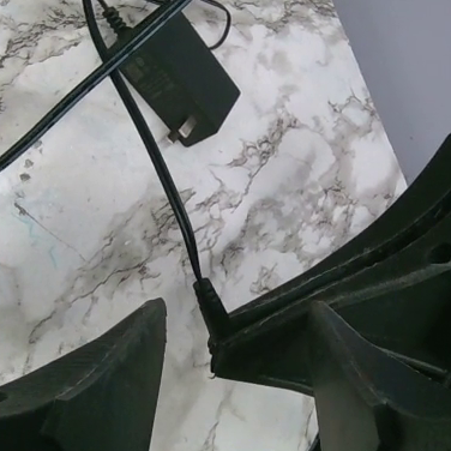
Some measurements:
The small black power adapter measures 62 mm across.
